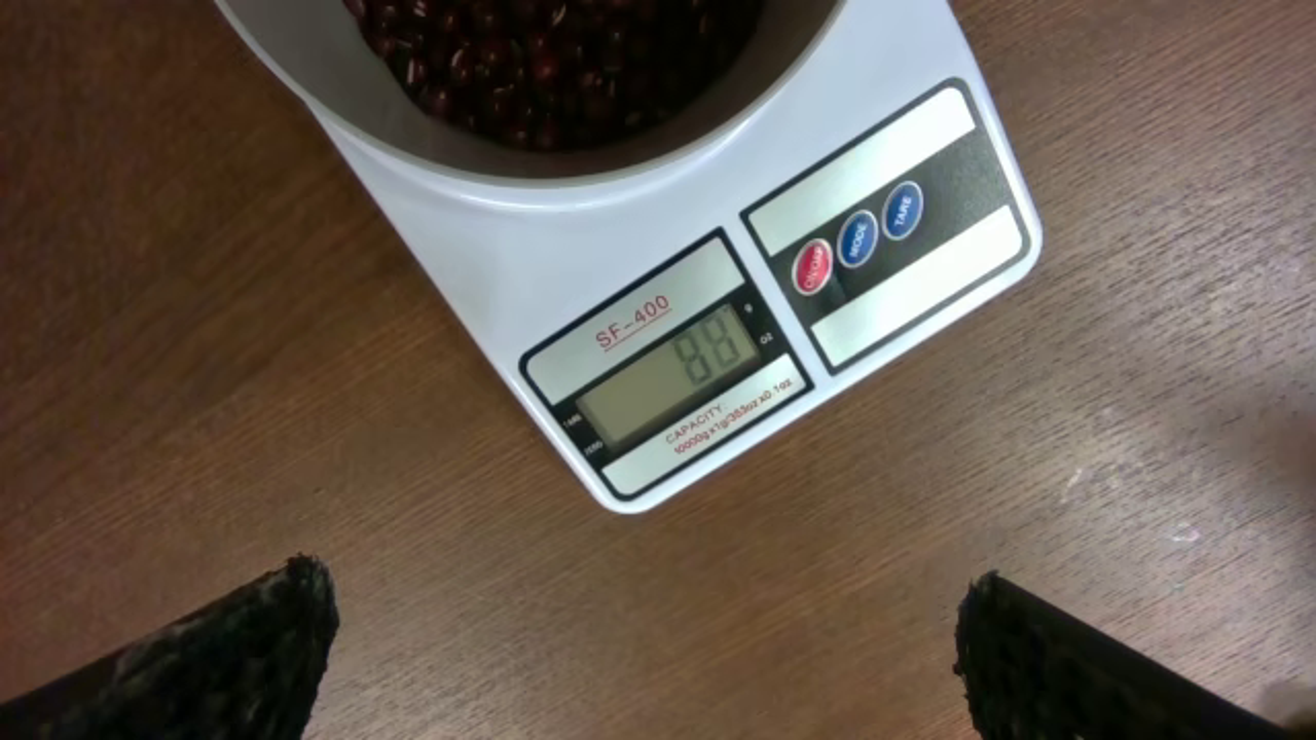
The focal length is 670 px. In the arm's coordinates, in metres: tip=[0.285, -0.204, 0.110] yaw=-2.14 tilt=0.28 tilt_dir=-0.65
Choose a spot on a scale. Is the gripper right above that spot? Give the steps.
Scale: pixel (905, 309)
Spot straight below the gripper: (649, 425)
Gap right in the picture ~ 0.074 m
Gap up in the picture ~ 0.034 m
Picture right, in the arm's axes = (cos(yaw), sin(yaw)) = (cos(-2.14), sin(-2.14)) = (-0.539, -0.842)
Picture up, in the arm's axes = (-sin(yaw), cos(yaw)) = (0.842, -0.539)
Move = gap right * picture right + gap up * picture up = 0.074 * (-0.539, -0.842) + 0.034 * (0.842, -0.539) = (-0.011, -0.081) m
Target = tip + move = (0.285, -0.204) + (-0.011, -0.081) = (0.274, -0.285) m
Length of the move = sqrt((-0.011)**2 + (-0.081)**2) = 0.082 m
Lined up (within 0.02 m)? 0.082 >= 0.02, so no
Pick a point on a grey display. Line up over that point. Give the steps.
Grey display: pixel (691, 381)
Spot straight below the gripper: (649, 425)
Gap right in the picture ~ 0.013 m
Gap up in the picture ~ 0.013 m
Picture right, in the arm's axes = (cos(yaw), sin(yaw)) = (cos(-2.14), sin(-2.14)) = (-0.539, -0.842)
Picture up, in the arm's axes = (-sin(yaw), cos(yaw)) = (0.842, -0.539)
Move = gap right * picture right + gap up * picture up = 0.013 * (-0.539, -0.842) + 0.013 * (0.842, -0.539) = (0.004, -0.018) m
Target = tip + move = (0.285, -0.204) + (0.004, -0.018) = (0.289, -0.222) m
Length of the move = sqrt(0.004**2 + (-0.018)**2) = 0.018 m
Lined up already (within 0.02 m)? 0.018 < 0.02, so yes
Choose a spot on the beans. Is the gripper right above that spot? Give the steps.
Beans: pixel (535, 60)
Spot straight below the gripper: (649, 425)
Gap right in the picture ~ -0.025 m
Gap up in the picture ~ 0.092 m
Picture right, in the arm's axes = (cos(yaw), sin(yaw)) = (cos(-2.14), sin(-2.14)) = (-0.539, -0.842)
Picture up, in the arm's axes = (-sin(yaw), cos(yaw)) = (0.842, -0.539)
Move = gap right * picture right + gap up * picture up = -0.025 * (-0.539, -0.842) + 0.092 * (0.842, -0.539) = (0.091, -0.029) m
Target = tip + move = (0.285, -0.204) + (0.091, -0.029) = (0.376, -0.233) m
Length of the move = sqrt(0.091**2 + (-0.029)**2) = 0.096 m
Lined up (within 0.02 m)? 0.096 >= 0.02, so no
